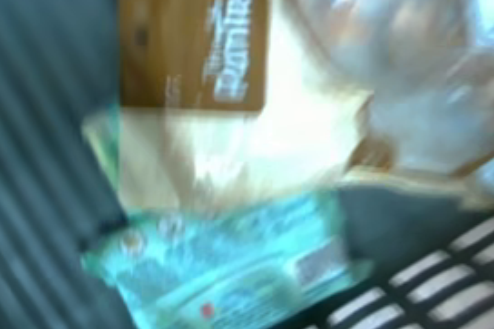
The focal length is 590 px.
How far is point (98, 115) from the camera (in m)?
0.29
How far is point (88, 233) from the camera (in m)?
0.29
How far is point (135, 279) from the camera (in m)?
0.27
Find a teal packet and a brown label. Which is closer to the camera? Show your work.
Teal packet: at (213, 277), depth ≈ 27.7 cm
Brown label: at (193, 4), depth ≈ 24.9 cm
Depths: 24.9 < 27.7
Closer: brown label
